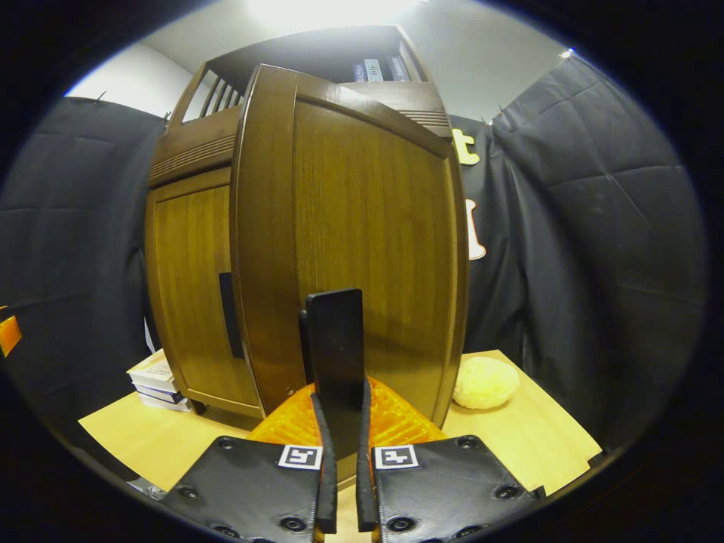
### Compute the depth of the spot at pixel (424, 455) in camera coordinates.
about 5.5 centimetres

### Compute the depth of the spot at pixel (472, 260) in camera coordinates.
about 97.0 centimetres

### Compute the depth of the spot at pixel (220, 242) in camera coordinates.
about 31.9 centimetres

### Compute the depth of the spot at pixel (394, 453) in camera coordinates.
about 5.9 centimetres

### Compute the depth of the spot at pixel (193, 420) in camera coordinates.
about 37.6 centimetres

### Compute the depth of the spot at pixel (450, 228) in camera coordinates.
about 28.1 centimetres

